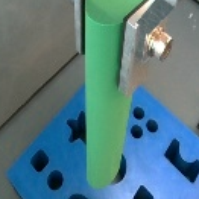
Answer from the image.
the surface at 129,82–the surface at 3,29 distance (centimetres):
34
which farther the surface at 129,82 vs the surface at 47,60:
surface at 47,60
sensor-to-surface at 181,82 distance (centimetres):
48
